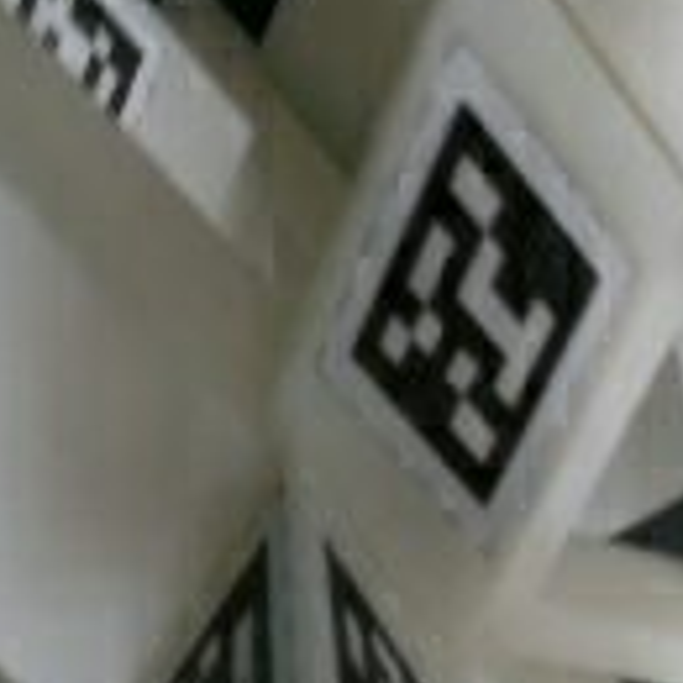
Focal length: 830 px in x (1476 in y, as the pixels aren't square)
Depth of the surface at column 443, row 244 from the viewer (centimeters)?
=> 9.0cm.
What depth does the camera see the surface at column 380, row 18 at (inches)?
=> 7.1in.
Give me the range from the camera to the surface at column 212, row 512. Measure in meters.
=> 0.093m.
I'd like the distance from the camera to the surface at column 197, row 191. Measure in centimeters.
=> 15.9cm.
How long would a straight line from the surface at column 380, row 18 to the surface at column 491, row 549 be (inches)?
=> 3.8in.
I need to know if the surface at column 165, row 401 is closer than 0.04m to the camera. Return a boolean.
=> False
